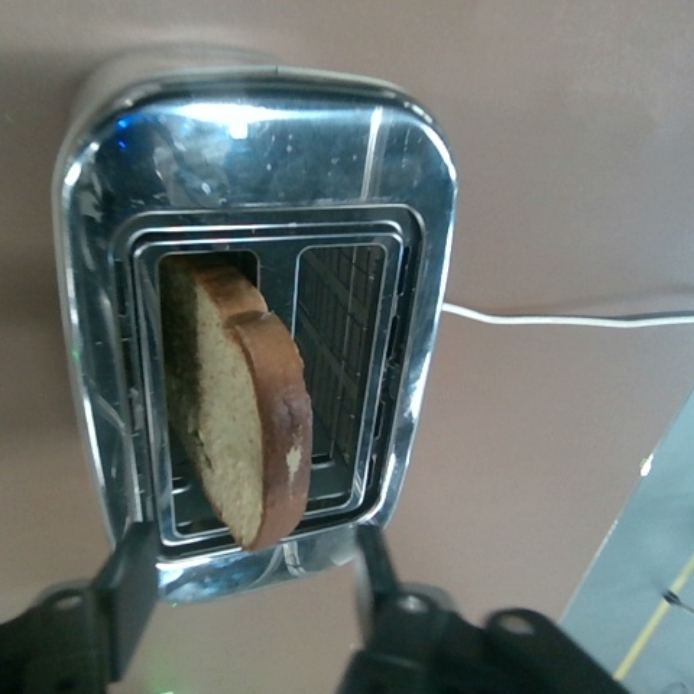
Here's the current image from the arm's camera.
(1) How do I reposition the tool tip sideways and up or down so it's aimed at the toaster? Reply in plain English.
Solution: The planar move that aligns the end effector with the toaster is 0.2 inches left and 4.7 inches up.
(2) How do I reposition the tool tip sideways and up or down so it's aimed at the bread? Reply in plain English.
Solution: The planar move that aligns the end effector with the bread is 0.3 inches left and 1.2 inches up.
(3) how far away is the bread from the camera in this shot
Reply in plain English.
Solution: The distance between the camera and the bread comes out to 7.7 inches.
